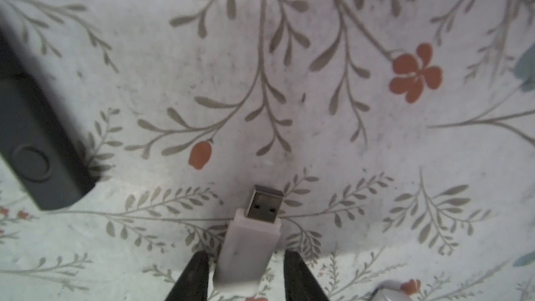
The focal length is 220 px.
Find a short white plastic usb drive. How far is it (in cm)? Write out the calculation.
Pixel: (254, 229)
Opposite edges: (226, 233), (274, 249)
Span in pixels = sqrt((274 - 226)^2 + (249 - 233)^2) = 51 px
Real span: about 2.1 cm
Depth = focal length * real span / span in pixels = 220 * 2.1 / 51 = 9.1 cm
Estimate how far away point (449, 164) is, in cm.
8.8
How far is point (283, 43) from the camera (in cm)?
6.8
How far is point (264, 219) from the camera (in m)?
0.087
